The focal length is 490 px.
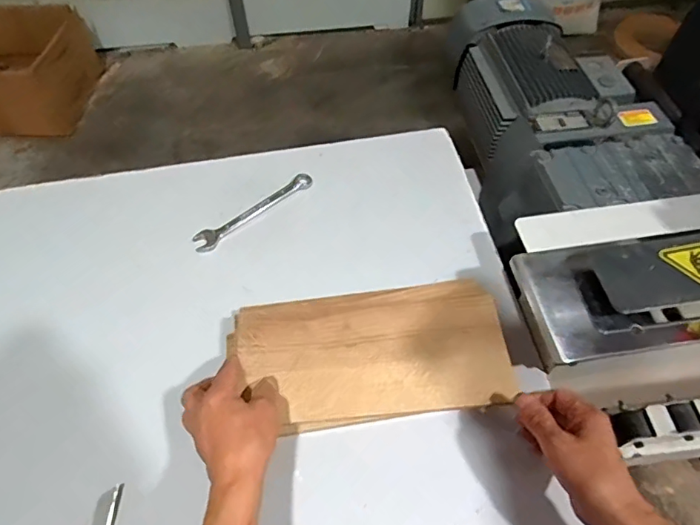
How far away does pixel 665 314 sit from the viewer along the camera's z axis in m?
0.524

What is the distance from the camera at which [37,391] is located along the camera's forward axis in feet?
2.123

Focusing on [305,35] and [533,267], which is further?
[305,35]

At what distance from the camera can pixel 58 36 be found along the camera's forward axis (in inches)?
85.62

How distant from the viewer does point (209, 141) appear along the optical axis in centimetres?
205.6

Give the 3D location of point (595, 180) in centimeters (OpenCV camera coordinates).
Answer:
(33.9, -11.3, 67.2)

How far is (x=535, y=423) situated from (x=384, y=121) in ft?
6.289

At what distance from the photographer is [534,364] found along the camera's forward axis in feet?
1.931

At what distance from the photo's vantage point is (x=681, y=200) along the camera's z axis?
0.618 metres

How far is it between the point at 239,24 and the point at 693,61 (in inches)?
83.00

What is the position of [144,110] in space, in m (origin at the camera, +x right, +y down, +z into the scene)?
(-0.943, -0.701, 2.236)

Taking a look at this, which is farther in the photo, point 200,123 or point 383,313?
point 200,123

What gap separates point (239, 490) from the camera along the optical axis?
1.296ft

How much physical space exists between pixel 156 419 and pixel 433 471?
0.317 m

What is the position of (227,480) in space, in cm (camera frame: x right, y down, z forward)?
(-10.1, 17.8, 39.9)

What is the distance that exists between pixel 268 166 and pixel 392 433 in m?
0.455

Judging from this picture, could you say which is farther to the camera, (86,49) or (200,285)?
(86,49)

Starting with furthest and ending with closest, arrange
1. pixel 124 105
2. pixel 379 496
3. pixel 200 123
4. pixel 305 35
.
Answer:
pixel 305 35, pixel 124 105, pixel 200 123, pixel 379 496

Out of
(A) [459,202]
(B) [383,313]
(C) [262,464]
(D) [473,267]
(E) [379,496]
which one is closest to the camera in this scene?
(C) [262,464]

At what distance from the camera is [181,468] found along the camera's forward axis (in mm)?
536

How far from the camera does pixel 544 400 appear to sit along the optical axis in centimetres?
49.1

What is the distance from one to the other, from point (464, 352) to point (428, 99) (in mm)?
1876

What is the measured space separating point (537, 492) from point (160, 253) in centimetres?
56.2
